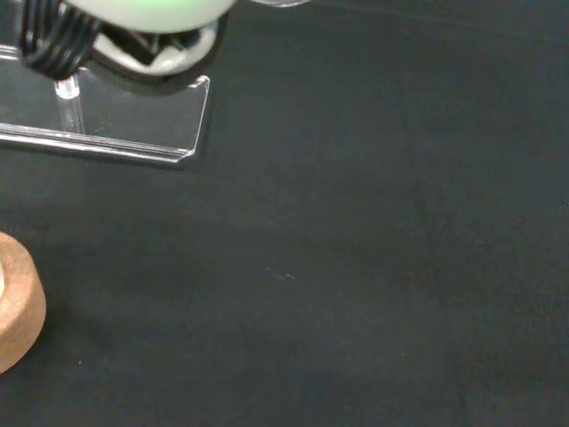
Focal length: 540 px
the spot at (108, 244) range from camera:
33.6 centimetres
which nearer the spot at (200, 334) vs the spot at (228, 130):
The spot at (200, 334)
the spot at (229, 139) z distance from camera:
41.6 centimetres
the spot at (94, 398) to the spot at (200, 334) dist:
6.2 centimetres
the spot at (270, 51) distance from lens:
50.4 centimetres
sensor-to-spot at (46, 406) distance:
26.7 centimetres
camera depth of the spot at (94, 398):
27.3 centimetres
